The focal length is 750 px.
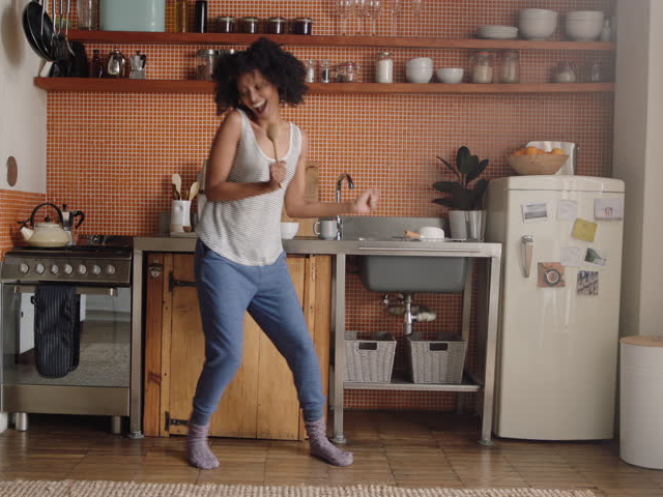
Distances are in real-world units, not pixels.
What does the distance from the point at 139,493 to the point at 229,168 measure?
114 centimetres

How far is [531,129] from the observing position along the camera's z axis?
12.4ft

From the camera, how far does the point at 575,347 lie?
3.25 metres

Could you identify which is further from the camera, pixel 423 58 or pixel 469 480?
pixel 423 58

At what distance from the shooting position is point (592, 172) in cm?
379

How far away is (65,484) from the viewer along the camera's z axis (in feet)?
8.27

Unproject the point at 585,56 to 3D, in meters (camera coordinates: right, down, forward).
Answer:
(1.26, -0.95, 3.78)

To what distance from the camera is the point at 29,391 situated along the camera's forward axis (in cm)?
312

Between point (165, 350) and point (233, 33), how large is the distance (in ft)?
5.09

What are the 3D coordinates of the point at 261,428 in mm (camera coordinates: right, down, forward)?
(-295, 757, 3133)

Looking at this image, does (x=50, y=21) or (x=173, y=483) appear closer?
(x=173, y=483)

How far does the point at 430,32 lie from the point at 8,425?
273 cm

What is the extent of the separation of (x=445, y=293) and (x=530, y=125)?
38.5 inches

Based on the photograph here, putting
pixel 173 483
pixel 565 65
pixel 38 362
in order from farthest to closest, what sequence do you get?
pixel 565 65 → pixel 38 362 → pixel 173 483

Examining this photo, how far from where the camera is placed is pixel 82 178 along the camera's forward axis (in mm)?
3690

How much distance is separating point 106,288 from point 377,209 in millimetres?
1416

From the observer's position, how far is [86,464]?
2.77 meters

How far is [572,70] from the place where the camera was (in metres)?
3.66

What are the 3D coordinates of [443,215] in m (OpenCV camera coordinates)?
(0.56, -0.16, 3.79)

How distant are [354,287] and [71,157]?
156cm

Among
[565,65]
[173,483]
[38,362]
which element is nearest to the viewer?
[173,483]

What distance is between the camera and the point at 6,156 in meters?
3.13
